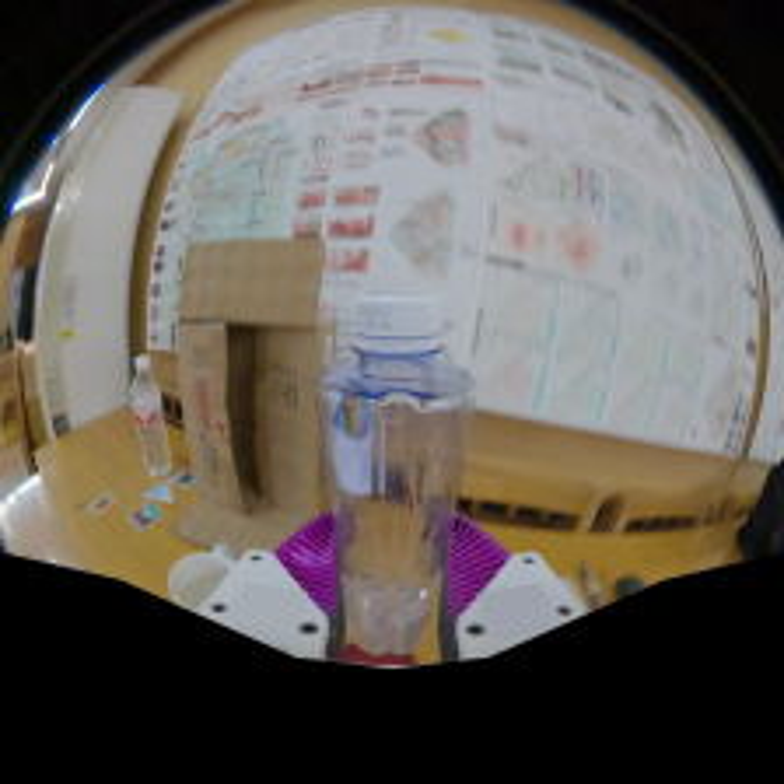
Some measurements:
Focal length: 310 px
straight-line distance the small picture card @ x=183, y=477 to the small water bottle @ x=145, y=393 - 0.179 m.
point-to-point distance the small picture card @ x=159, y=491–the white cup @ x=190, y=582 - 0.305 m.
